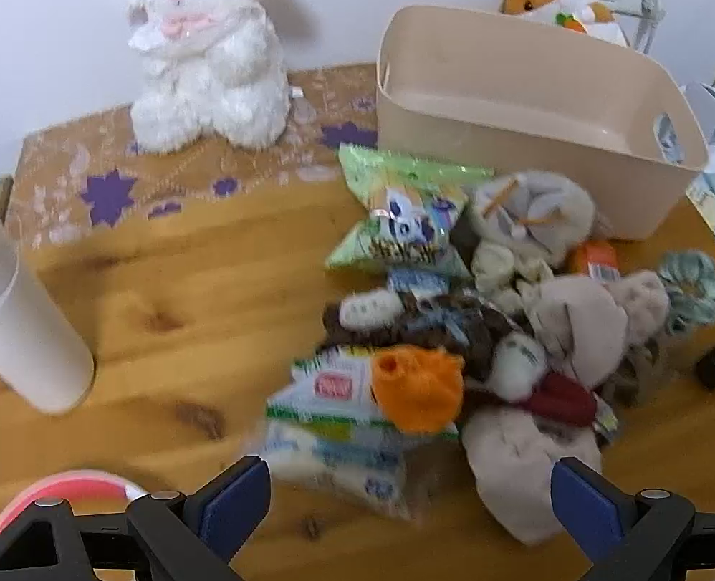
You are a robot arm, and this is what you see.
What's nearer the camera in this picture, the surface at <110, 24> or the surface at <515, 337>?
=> The surface at <515, 337>, I think.
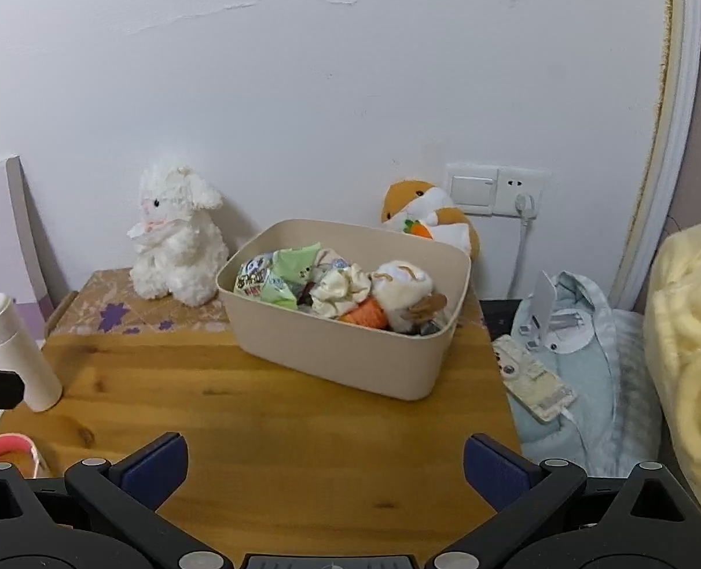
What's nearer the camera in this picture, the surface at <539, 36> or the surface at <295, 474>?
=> The surface at <295, 474>, I think.
